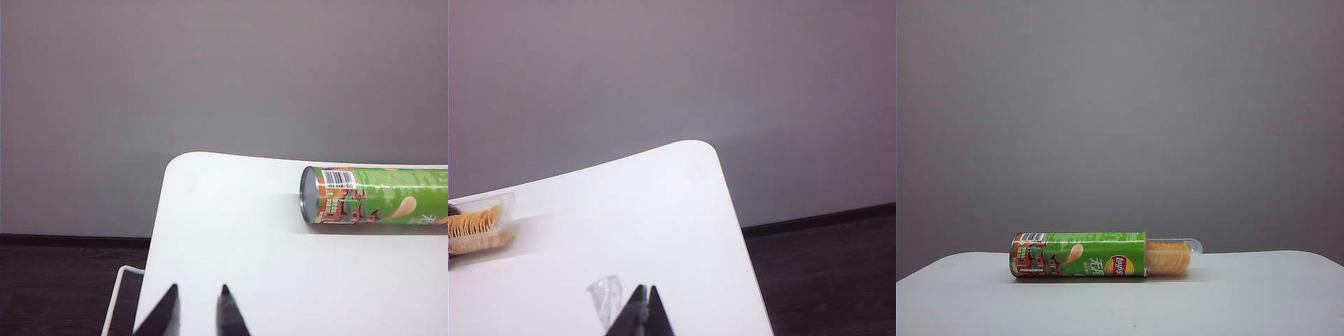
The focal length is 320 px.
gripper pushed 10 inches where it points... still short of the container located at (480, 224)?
No
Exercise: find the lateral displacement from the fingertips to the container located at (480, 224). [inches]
Left by 8.7 inches
